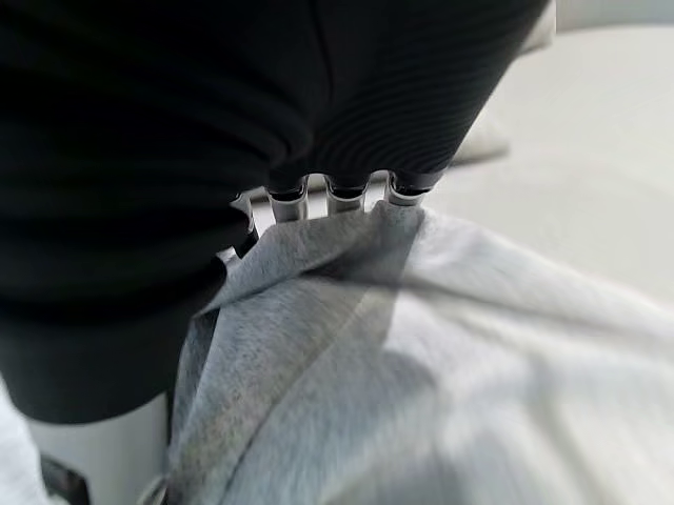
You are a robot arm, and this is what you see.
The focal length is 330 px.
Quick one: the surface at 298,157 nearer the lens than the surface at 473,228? yes
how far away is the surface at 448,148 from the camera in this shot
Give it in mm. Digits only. 92
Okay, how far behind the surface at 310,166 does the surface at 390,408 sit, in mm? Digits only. 35
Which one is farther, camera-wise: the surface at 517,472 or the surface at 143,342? surface at 517,472
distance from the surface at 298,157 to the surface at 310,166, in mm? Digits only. 11
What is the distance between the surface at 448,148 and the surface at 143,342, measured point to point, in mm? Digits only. 88
